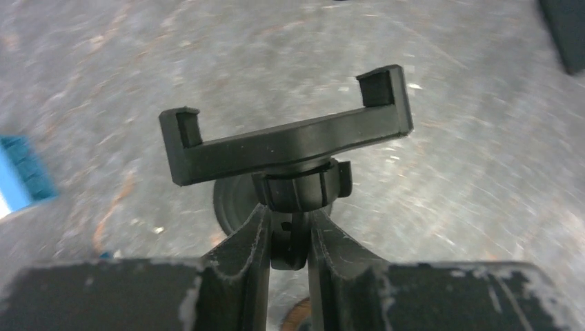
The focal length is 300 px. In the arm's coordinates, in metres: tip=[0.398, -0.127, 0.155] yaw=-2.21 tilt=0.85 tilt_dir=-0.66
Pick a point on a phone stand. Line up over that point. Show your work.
Phone stand: pixel (290, 141)
Spot straight below the gripper: (293, 203)
Error right in the image ≈ -0.001 m
Error up in the image ≈ 0.028 m
Image right, in the arm's axes = (cos(yaw), sin(yaw)) = (cos(-2.21), sin(-2.21)) = (-0.597, -0.803)
Image up, in the arm's axes = (-sin(yaw), cos(yaw)) = (0.803, -0.597)
Move = error right × image right + error up × image up = -0.001 × (-0.597, -0.803) + 0.028 × (0.803, -0.597) = (0.023, -0.016) m
Target = tip + move = (0.398, -0.127) + (0.023, -0.016) = (0.421, -0.143) m
Length of the move = √(0.023² + (-0.016)²) = 0.028 m
Lined up before the move (within 0.02 m)? 0.028 ≥ 0.02, so no
